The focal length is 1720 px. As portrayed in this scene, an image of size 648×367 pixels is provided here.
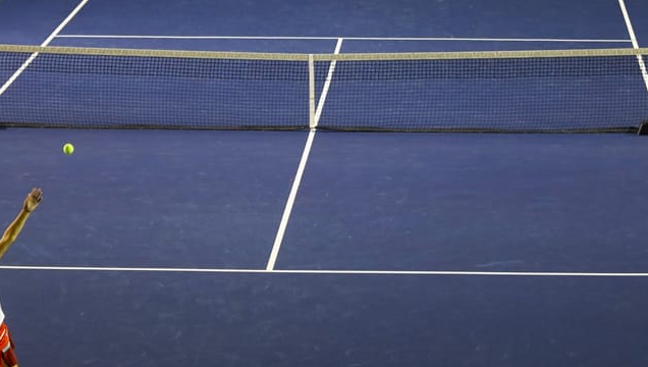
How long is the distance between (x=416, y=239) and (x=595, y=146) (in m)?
4.39

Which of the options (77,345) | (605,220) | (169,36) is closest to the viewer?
(77,345)

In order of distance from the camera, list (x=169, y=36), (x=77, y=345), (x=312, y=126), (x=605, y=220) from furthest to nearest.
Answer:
(x=169, y=36), (x=312, y=126), (x=605, y=220), (x=77, y=345)

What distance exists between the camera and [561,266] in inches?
697

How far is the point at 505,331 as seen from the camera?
16005 mm

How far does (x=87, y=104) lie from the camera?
2378cm

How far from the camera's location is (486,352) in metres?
15.5

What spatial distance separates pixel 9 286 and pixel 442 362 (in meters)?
4.63

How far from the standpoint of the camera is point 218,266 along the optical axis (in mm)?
17660

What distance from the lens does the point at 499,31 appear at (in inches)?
1096

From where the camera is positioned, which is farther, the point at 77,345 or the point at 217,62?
the point at 217,62

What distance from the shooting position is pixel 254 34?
90.1 ft

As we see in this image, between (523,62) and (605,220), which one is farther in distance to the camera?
(523,62)

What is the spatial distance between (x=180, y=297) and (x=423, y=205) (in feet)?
12.8

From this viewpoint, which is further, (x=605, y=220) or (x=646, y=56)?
(x=646, y=56)

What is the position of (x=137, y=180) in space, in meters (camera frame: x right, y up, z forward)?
(-2.24, 0.03, 20.51)

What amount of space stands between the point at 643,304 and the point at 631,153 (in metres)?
5.26

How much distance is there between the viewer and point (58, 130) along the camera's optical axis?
74.3 ft

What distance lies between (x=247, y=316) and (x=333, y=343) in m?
1.06

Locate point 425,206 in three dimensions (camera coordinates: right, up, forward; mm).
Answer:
(1154, -261, 19620)

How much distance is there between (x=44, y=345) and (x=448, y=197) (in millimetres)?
5996

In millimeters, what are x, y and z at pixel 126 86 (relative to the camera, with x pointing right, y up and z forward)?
(-2836, 1401, 24629)

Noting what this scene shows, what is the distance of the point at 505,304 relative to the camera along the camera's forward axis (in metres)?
16.7
